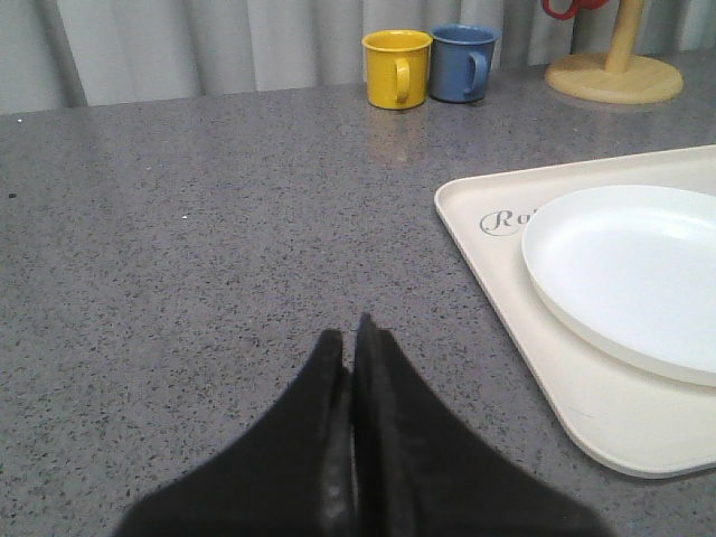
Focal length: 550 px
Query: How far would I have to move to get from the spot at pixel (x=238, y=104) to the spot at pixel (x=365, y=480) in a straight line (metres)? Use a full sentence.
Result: The actual distance between the spot at pixel (x=238, y=104) and the spot at pixel (x=365, y=480) is close to 0.614 m.
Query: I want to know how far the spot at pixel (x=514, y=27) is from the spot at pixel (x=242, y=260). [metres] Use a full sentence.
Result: The 3D distance between the spot at pixel (x=514, y=27) and the spot at pixel (x=242, y=260) comes to 0.512 m.
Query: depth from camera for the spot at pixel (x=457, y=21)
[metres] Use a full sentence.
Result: In this image, the depth of the spot at pixel (x=457, y=21) is roughly 0.685 m.
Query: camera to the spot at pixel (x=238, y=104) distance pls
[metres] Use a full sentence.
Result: The spot at pixel (x=238, y=104) appears at a camera distance of 0.652 m.
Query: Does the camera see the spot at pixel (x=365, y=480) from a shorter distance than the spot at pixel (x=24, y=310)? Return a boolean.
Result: true
